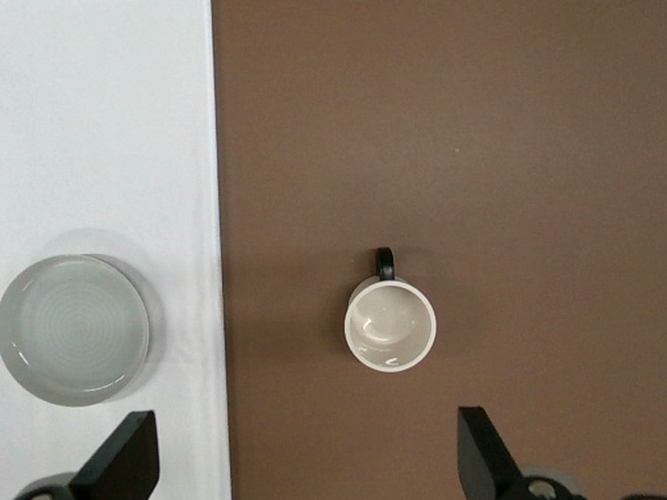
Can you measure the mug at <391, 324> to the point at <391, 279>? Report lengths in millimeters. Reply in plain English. approx 62 millimeters
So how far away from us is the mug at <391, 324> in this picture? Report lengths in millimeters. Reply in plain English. It's about 592 millimeters away.
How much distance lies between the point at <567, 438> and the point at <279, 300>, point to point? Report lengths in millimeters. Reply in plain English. Around 385 millimeters, point to point.
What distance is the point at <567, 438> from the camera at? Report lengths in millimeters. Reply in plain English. Depth: 614 millimeters.
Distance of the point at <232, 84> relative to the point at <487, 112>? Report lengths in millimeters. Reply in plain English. 299 millimeters
